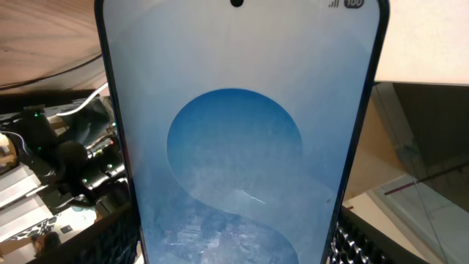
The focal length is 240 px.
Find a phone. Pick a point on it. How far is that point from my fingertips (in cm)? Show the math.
Where the fingertips would meet: at (234, 216), depth: about 9.5 cm
Phone: at (239, 75), depth: about 6.9 cm
Ahead = object depth - fingertip depth = 6.9 - 9.5 = -2.6 cm
Right of the fingertips: about 0.2 cm
Down from the fingertips: about -5.0 cm
Total distance = sqrt(ahead^2 + right^2 + down^2) = sqrt((-2.6)^2 + 0.2^2 + (-5.0)^2) = 5.6 cm
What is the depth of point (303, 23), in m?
0.063
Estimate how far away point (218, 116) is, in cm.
7.4
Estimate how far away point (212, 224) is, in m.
0.091
